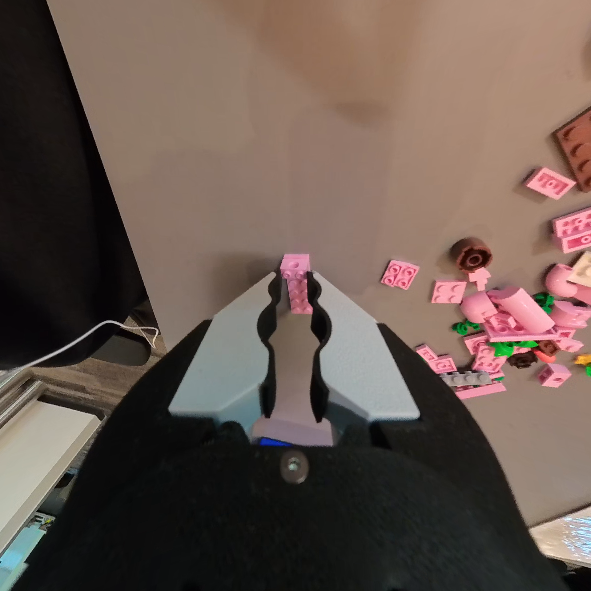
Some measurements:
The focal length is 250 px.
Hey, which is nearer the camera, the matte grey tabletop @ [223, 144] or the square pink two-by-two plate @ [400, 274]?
matte grey tabletop
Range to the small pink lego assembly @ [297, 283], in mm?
157
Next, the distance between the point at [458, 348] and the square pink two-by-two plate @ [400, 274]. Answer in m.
0.082
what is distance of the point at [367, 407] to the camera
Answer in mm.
65
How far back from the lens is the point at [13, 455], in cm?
212.4
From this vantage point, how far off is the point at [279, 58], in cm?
10.1
